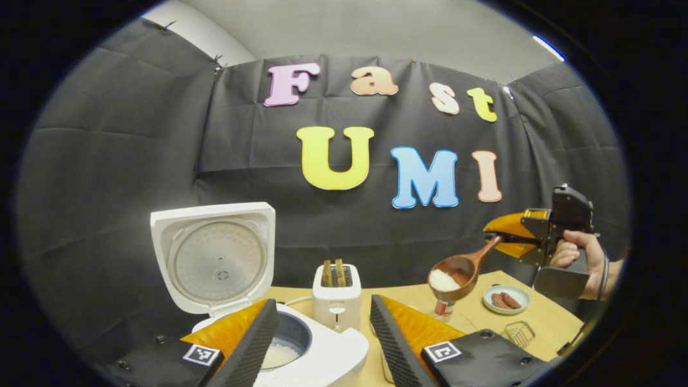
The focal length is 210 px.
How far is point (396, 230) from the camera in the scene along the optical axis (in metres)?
0.951

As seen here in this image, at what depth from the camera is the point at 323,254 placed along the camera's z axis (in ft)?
3.049

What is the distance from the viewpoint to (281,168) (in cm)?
92.8

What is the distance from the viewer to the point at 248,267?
40.9 cm

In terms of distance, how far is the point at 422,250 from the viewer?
955 millimetres

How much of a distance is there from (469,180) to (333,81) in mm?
942

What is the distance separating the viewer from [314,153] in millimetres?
943

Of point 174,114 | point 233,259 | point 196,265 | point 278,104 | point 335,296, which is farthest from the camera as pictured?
point 278,104

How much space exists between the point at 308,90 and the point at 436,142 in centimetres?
73.3

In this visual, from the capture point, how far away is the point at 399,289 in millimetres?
809

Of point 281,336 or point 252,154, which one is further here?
point 252,154

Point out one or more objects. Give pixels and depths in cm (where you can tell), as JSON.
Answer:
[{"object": "pot", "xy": [282, 349], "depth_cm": 35.8}, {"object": "white rice cooker", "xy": [319, 370]}, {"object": "wire holder", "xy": [517, 331]}, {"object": "wooden spoon", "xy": [456, 276]}, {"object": "plate", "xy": [506, 299]}, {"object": "white toaster", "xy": [338, 292], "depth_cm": 49.7}]

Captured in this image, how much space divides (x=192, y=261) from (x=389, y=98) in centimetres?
113.0

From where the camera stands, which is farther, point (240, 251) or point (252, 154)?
point (252, 154)

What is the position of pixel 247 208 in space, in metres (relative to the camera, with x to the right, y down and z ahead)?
(-0.186, 0.030, 0.364)

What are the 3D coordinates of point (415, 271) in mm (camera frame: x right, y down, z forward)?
(382, 446, 952)

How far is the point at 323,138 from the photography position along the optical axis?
3.119ft

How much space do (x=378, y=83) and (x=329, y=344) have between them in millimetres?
1246
